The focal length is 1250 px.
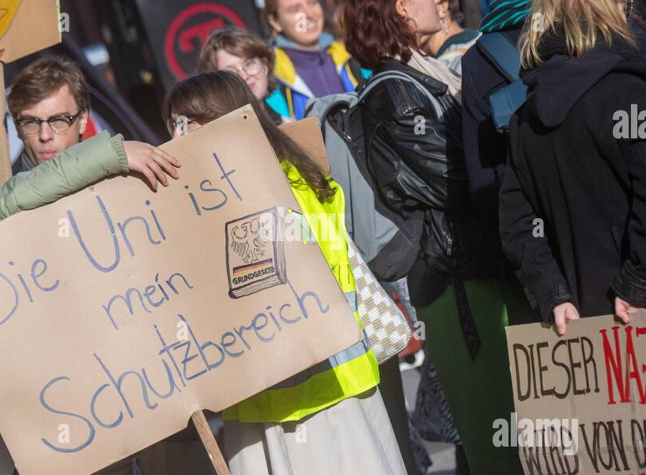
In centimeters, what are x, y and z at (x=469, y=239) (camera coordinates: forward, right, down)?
(409, 48, 1)

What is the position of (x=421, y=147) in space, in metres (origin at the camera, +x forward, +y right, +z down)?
(4.09, 0.32, -0.29)

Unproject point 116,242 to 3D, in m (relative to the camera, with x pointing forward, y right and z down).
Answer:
(3.69, -0.61, 0.01)

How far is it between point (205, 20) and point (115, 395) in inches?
186

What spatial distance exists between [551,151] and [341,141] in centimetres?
98

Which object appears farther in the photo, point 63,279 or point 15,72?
point 15,72

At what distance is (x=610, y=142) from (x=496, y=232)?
72 centimetres

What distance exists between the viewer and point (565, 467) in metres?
3.58

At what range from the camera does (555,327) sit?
141 inches

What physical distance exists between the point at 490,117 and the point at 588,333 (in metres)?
0.78

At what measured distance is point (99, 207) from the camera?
368cm

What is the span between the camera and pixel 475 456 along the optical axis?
13.8 ft

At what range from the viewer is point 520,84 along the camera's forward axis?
3852 millimetres

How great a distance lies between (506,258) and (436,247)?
26 centimetres

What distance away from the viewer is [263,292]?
146 inches

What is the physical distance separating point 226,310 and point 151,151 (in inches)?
20.4

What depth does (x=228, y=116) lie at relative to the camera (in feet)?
12.2

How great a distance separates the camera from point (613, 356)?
11.4ft

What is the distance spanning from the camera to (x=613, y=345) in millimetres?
3465

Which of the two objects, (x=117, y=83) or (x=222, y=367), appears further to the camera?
(x=117, y=83)

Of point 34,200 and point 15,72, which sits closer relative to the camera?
point 34,200
